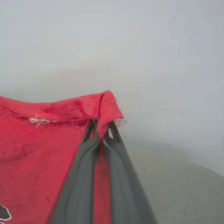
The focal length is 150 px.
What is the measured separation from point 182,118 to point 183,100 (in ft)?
0.260

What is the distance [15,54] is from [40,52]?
0.130 meters

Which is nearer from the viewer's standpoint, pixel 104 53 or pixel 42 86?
pixel 104 53

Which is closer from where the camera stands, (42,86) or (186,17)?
(186,17)

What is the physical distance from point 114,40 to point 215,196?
0.540 meters

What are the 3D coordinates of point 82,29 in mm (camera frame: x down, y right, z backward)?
(-267, -96, -476)

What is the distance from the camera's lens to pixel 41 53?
0.561m

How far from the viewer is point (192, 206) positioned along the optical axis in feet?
1.287

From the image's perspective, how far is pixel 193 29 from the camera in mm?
414

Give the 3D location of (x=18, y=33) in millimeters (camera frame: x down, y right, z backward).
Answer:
(-297, -354, -534)

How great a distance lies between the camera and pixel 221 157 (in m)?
0.643

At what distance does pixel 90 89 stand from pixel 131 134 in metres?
0.272

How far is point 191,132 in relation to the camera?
0.607m

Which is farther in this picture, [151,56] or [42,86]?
[42,86]

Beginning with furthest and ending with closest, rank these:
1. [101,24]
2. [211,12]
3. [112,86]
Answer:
1. [112,86]
2. [101,24]
3. [211,12]

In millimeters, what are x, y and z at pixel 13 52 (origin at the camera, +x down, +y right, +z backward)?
(-248, -409, -586)

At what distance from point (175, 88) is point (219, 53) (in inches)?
5.82

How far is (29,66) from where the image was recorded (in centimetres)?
60.6

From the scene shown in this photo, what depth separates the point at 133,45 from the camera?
1.546 feet

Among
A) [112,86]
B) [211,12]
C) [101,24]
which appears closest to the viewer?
[211,12]

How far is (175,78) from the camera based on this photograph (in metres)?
0.501

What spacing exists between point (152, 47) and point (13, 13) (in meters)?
0.495

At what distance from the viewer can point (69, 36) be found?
0.498 metres
